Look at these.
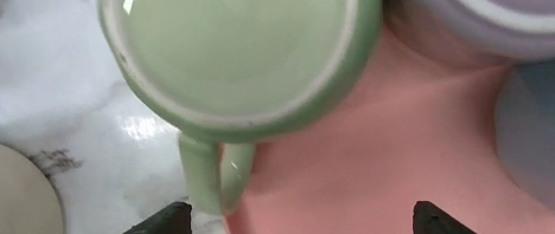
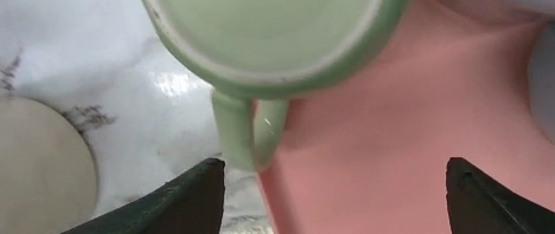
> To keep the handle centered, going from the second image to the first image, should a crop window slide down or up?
down
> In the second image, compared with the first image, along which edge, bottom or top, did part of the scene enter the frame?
bottom
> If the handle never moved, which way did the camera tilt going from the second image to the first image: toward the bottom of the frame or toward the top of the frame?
toward the top of the frame
